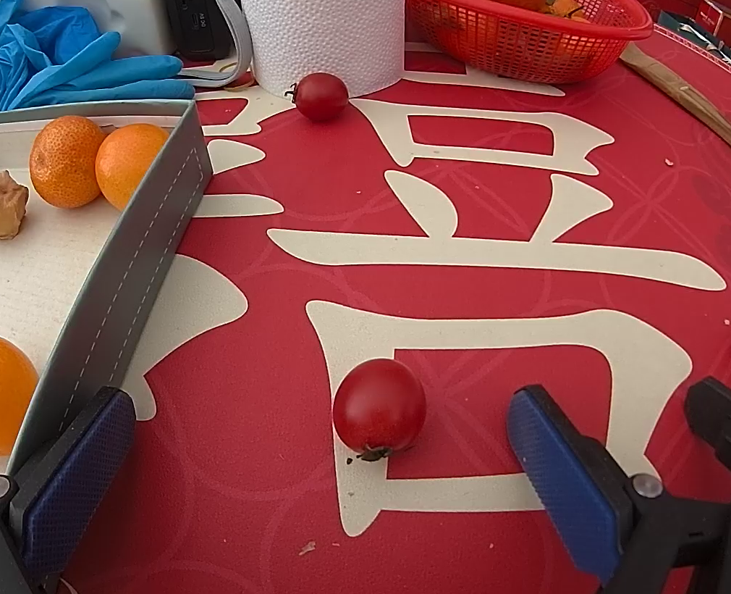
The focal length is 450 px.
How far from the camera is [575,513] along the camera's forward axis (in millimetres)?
76

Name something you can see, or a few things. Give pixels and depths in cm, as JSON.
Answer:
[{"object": "cherry tomato", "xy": [378, 406], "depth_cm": 9.9}, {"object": "grey tray", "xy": [143, 235], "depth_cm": 11.8}]

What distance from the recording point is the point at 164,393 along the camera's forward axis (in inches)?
4.61

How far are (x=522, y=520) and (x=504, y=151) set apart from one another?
0.143 metres

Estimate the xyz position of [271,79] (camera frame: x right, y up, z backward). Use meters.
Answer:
(-0.044, 0.104, -0.191)

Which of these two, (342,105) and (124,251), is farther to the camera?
(342,105)

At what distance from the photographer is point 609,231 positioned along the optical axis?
0.155 metres

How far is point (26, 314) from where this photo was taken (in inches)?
4.92

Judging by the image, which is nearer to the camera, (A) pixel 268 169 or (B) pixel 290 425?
(B) pixel 290 425

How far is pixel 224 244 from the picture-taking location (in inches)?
5.79

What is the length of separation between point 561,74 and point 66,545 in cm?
26.6

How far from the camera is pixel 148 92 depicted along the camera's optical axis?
0.584 ft

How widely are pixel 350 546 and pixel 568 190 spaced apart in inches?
5.98

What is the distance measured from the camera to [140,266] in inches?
4.68

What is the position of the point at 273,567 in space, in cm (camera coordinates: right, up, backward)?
(-2.1, -6.7, -9.4)

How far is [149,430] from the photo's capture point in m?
0.111

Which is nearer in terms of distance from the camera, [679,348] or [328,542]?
[328,542]
